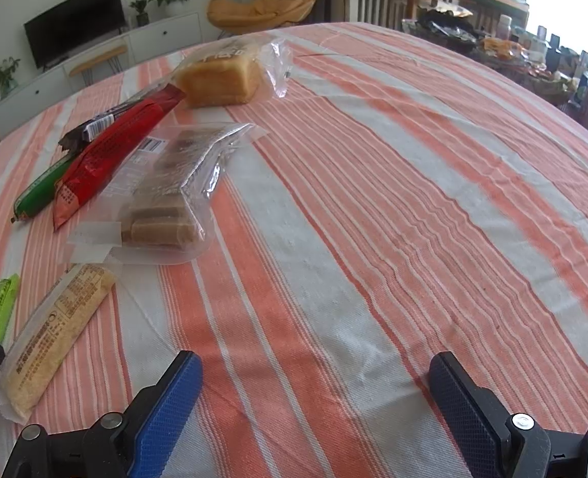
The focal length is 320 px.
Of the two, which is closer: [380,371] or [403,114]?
[380,371]

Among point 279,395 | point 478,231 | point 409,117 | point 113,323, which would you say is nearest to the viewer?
point 279,395

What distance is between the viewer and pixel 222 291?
0.452ft

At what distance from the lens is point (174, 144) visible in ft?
0.607

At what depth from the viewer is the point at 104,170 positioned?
0.191 meters

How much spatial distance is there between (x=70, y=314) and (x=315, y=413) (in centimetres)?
12.1

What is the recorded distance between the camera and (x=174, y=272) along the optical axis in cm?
14.7

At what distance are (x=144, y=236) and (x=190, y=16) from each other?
2.755 m

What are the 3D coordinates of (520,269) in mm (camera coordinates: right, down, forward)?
(118, 13, 133)

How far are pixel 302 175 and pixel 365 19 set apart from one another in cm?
224.3

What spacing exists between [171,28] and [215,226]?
2.717 metres

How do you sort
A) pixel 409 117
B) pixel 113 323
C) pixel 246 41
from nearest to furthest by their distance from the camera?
pixel 113 323 < pixel 409 117 < pixel 246 41

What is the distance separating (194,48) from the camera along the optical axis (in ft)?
1.569

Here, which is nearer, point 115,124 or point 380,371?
point 380,371

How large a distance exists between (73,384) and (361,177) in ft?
0.635

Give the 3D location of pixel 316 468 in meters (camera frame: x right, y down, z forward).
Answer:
(0.007, 0.077, 0.086)

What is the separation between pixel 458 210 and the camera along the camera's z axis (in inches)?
6.38

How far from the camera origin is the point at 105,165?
0.623 feet

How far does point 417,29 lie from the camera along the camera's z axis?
0.621 m

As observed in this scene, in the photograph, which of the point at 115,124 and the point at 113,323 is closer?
the point at 113,323

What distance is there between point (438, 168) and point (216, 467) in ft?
0.673

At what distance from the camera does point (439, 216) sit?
0.161 metres

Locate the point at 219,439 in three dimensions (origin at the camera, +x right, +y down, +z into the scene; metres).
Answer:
(-0.028, 0.071, 0.095)
